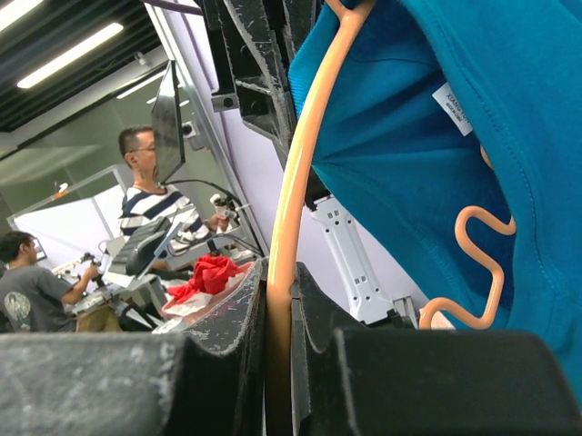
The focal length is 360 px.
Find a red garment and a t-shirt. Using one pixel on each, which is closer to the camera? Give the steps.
Red garment: at (213, 272), depth ≈ 97.2 cm
T-shirt: at (31, 292), depth ≈ 231.4 cm
Depths: 97.2 < 231.4
Closer: red garment
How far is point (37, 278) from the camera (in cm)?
234.6
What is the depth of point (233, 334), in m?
0.077
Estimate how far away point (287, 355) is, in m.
0.104
